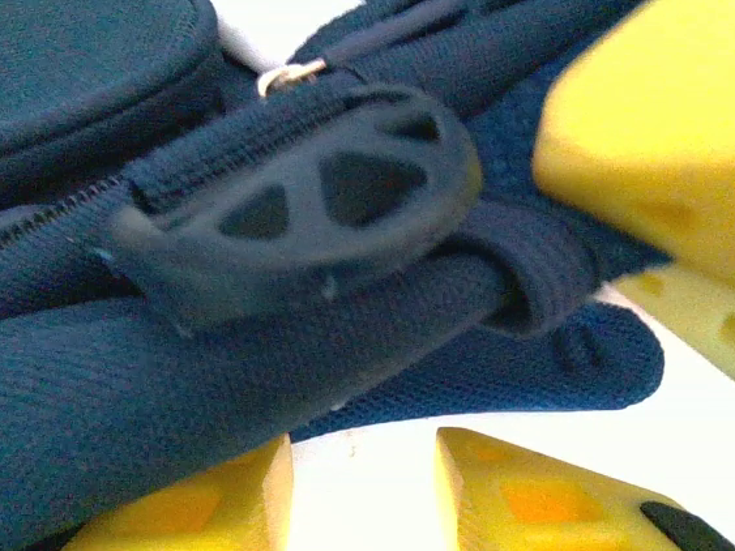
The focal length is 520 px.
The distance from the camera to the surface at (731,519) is 25.1 cm.
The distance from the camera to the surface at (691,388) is 26.9 cm.
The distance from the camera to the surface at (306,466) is 22.5 cm.
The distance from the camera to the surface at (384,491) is 22.7 cm.
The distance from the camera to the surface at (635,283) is 6.0 cm.
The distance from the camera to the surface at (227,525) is 6.1 cm.
